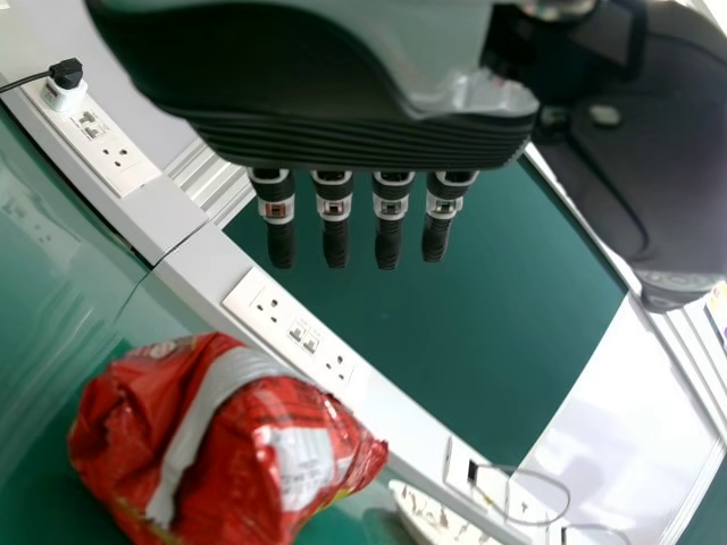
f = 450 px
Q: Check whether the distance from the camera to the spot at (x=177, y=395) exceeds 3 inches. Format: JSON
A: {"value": true}
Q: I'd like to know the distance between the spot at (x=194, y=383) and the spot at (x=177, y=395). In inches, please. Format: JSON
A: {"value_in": 0.2}
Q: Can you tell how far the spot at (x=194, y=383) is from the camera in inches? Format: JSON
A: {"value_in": 4.3}
